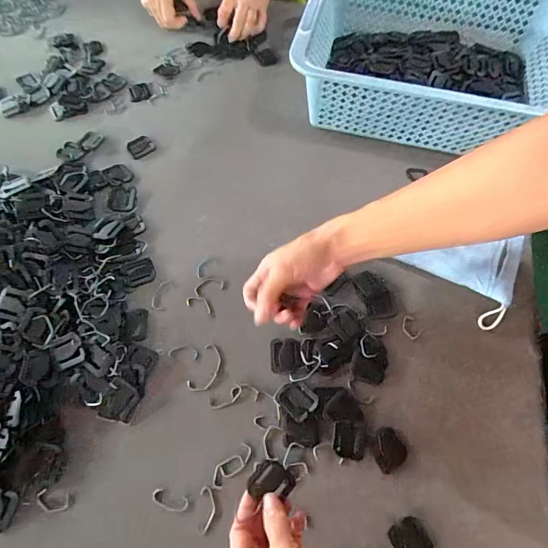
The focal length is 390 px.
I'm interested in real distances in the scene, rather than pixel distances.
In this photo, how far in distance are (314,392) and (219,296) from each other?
0.161 meters

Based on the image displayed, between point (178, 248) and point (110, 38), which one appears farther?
point (110, 38)

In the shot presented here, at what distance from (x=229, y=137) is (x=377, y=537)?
551 millimetres

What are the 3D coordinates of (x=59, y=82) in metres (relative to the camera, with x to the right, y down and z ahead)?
(-0.351, -0.313, 0.635)

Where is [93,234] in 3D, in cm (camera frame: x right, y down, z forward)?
(-23.6, -5.2, 50.8)

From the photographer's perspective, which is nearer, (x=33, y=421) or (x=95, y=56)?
(x=33, y=421)

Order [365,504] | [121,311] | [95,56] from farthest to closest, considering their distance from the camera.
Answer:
[95,56] > [121,311] > [365,504]

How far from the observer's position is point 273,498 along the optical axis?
331 mm

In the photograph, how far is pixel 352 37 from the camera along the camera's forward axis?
69.4 cm

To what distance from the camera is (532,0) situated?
24.53 inches

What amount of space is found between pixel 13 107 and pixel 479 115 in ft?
2.255

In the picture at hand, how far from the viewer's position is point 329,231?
367mm

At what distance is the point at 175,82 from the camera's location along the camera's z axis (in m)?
0.650

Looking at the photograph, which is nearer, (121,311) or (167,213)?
(121,311)

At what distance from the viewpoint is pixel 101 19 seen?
69.0cm

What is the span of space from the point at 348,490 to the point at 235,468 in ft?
0.379

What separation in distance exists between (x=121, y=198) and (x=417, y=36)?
57.0 centimetres

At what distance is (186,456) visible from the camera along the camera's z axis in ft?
1.311

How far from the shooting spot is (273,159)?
60.1 cm

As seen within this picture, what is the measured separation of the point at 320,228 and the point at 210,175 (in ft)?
0.891

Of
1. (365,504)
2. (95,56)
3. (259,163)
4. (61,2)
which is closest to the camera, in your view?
(365,504)

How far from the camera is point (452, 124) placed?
21.24 inches

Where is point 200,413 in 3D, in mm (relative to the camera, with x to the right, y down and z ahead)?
(-79, 150, 419)
